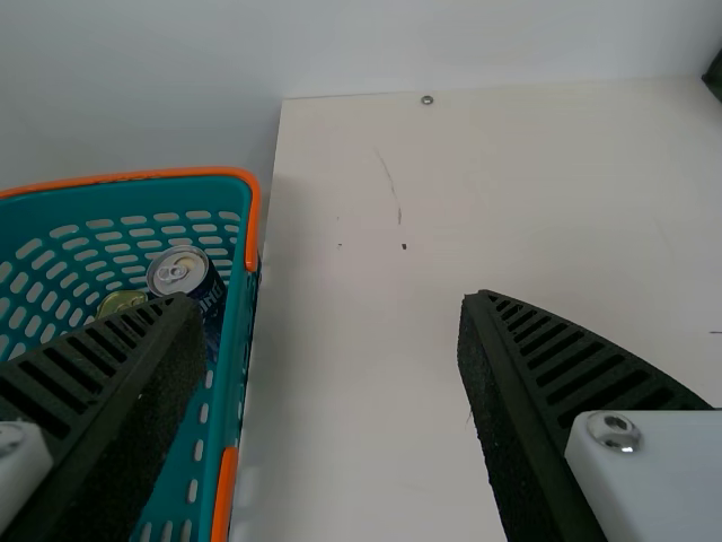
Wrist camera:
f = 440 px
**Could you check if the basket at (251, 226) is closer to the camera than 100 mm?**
No

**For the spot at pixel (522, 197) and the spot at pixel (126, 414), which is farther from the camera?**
The spot at pixel (522, 197) sits farther back.

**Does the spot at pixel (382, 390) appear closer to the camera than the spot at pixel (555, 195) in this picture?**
Yes

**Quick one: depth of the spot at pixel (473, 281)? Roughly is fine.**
Looks like 375 mm.

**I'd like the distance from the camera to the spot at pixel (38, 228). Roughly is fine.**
427 mm.

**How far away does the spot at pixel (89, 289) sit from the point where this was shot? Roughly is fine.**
I'd estimate 494 mm.

